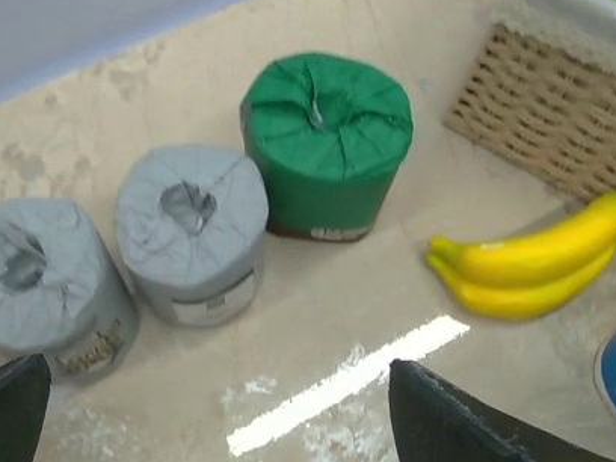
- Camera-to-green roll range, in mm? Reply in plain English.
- The estimated depth of the green roll from the camera is 418 mm.
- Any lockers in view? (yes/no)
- no
